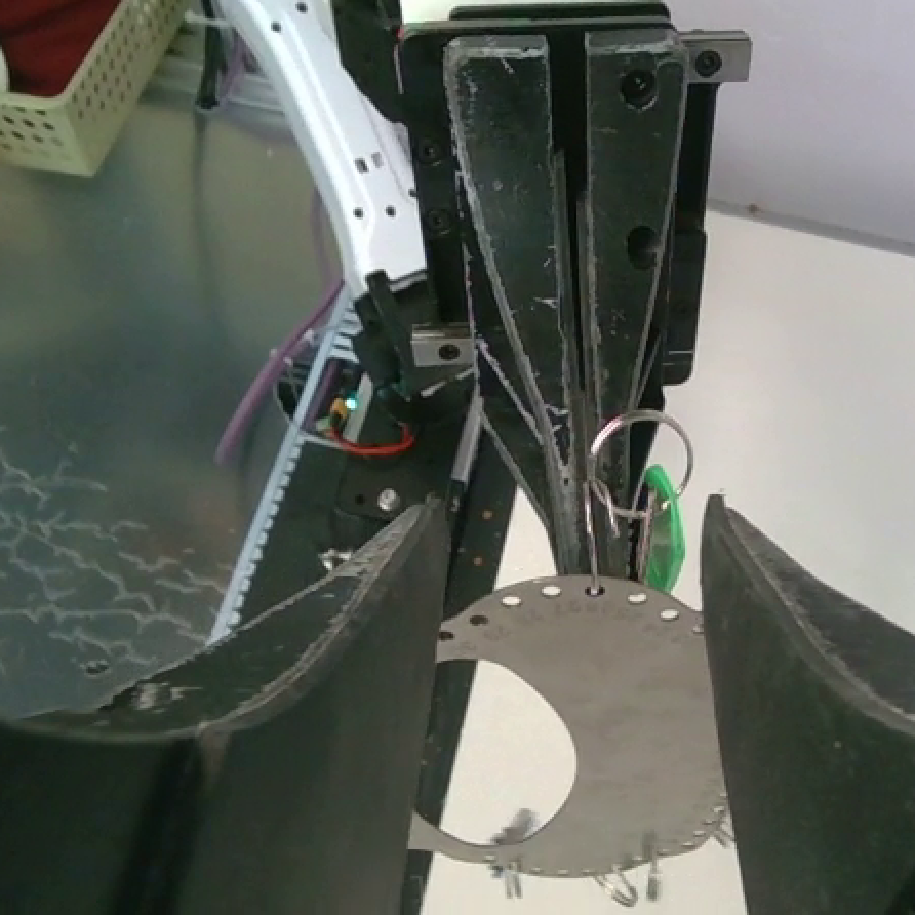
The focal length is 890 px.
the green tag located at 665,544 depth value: 19.5cm
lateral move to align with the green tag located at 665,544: 2.0cm to the right
